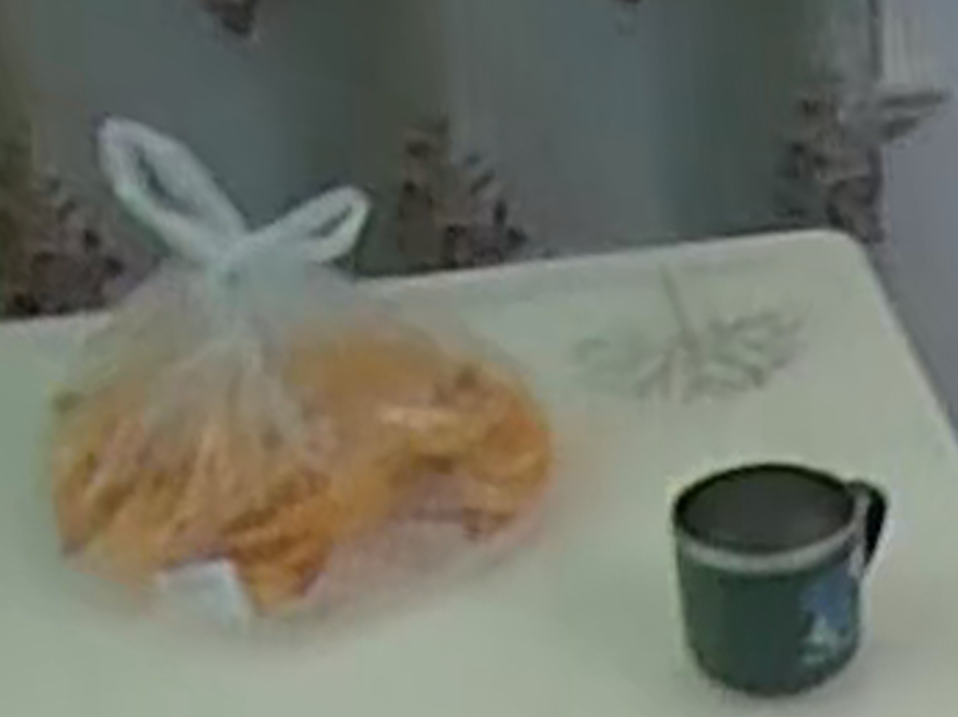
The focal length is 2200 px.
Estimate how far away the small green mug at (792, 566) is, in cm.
95.4
